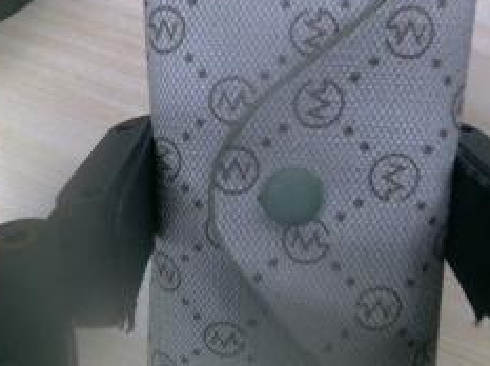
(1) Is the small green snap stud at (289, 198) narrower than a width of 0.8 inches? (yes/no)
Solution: yes
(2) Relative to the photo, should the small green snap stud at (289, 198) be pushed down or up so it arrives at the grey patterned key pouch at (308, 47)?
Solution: up
